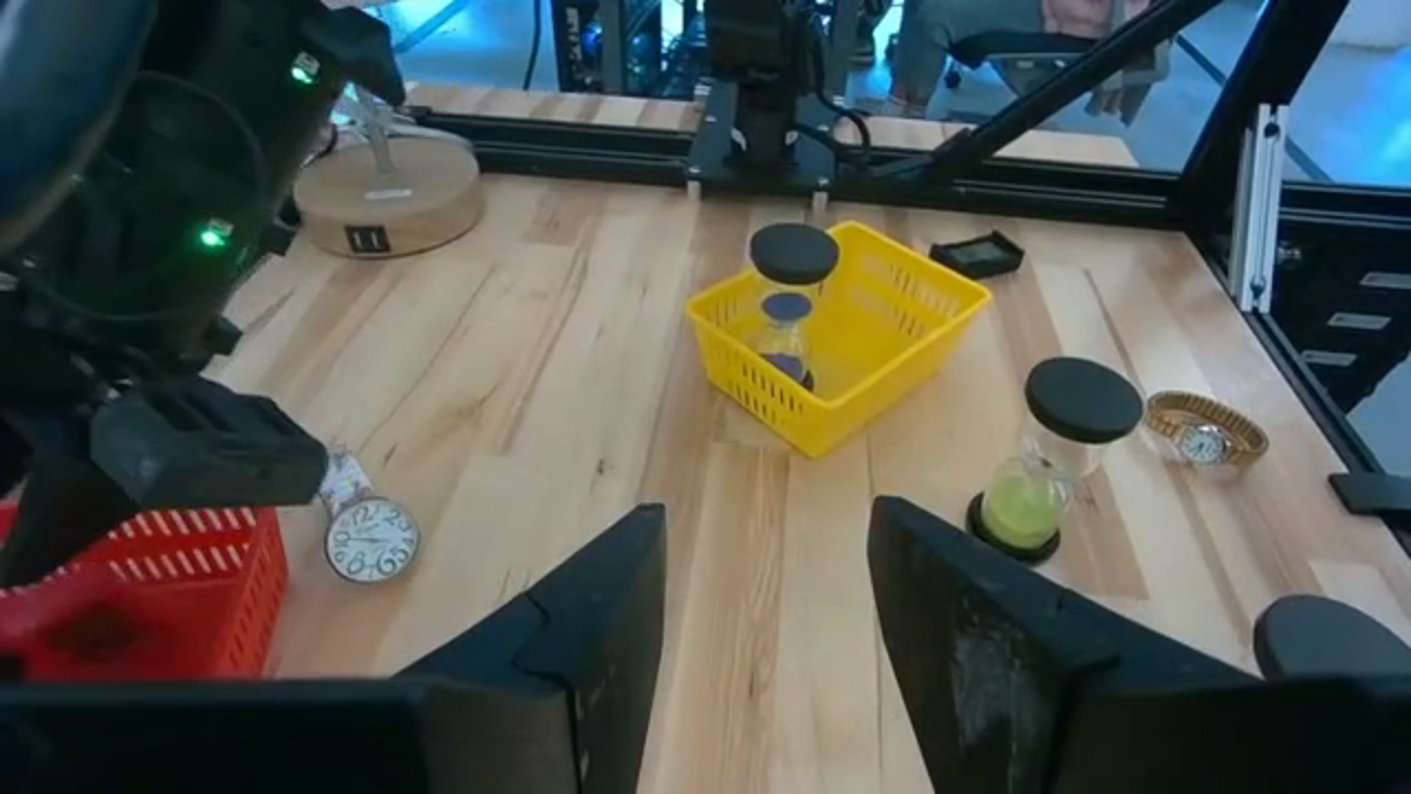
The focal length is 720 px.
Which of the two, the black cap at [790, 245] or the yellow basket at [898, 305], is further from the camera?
The yellow basket.

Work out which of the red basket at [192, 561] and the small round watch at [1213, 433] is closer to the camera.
The red basket.

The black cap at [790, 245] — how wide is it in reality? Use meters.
0.05 meters.

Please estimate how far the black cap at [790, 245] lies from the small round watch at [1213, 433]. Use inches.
11 inches.

